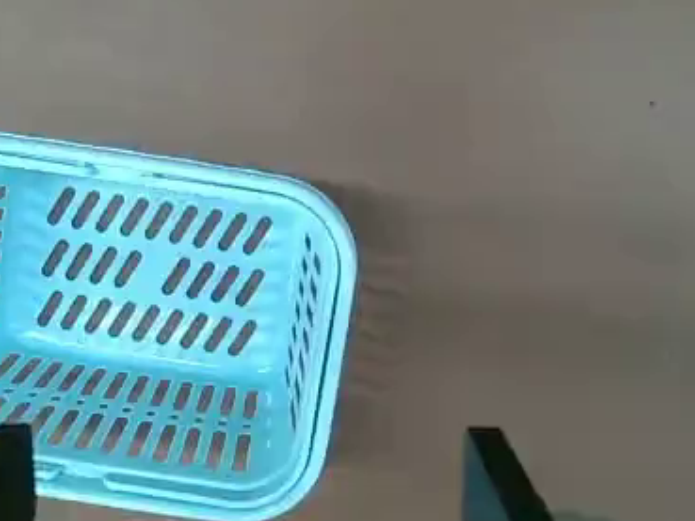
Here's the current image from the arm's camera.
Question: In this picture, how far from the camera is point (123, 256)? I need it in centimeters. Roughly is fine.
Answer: The depth is 64 centimeters.

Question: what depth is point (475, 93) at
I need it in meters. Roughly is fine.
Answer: Estimated at 0.62 meters.

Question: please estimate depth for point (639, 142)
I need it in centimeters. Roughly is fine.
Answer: Maybe 64 centimeters.

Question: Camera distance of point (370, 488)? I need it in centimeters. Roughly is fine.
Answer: I'd estimate 69 centimeters.

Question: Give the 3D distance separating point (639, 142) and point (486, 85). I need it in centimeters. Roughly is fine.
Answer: Roughly 14 centimeters.

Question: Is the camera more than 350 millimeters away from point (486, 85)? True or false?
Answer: True.

